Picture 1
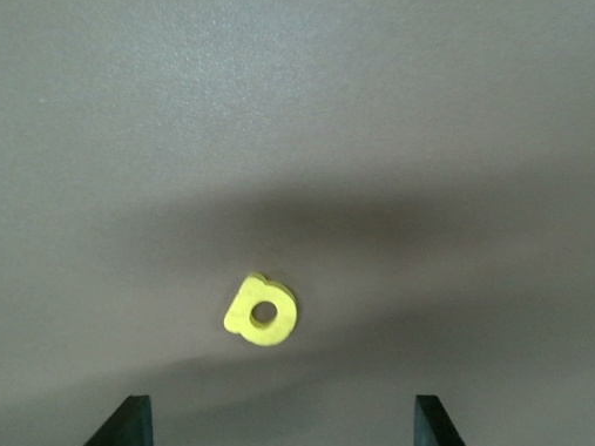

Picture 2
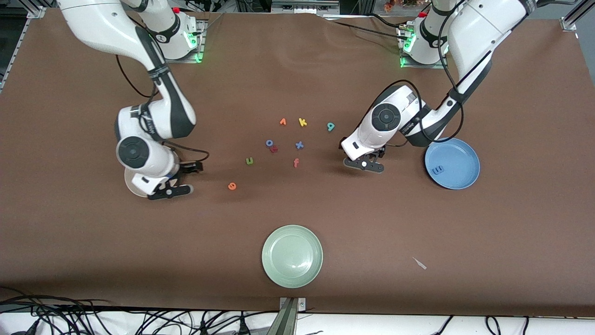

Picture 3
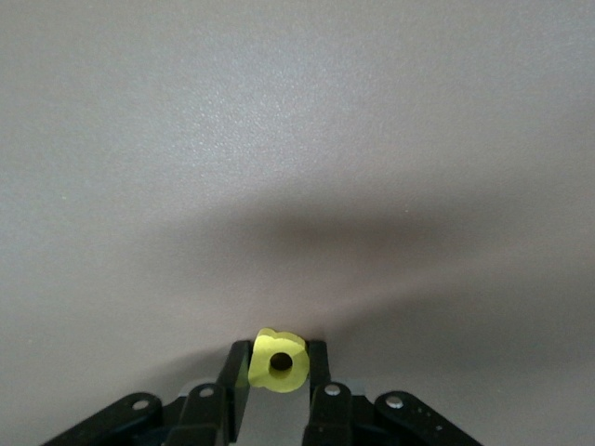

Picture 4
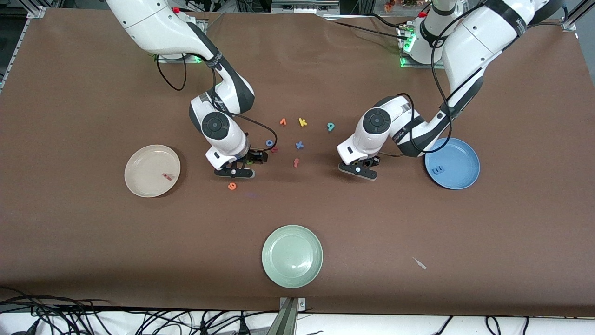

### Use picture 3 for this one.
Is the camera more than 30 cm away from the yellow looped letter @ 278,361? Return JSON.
{"estimate": false}

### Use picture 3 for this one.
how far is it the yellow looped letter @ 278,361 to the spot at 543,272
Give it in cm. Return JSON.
{"estimate_cm": 11.9}

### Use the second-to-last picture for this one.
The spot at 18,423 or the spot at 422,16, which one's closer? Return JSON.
{"estimate": "spot at 422,16"}

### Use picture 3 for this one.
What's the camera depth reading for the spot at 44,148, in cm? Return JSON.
{"estimate_cm": 14.7}

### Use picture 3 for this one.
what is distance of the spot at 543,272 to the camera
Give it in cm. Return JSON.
{"estimate_cm": 15.0}

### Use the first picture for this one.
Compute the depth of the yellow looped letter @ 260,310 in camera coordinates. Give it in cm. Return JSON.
{"estimate_cm": 18.2}

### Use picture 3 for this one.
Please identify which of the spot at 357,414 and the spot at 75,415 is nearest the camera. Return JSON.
{"estimate": "spot at 357,414"}

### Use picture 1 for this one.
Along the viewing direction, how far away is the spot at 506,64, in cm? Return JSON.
{"estimate_cm": 16.6}

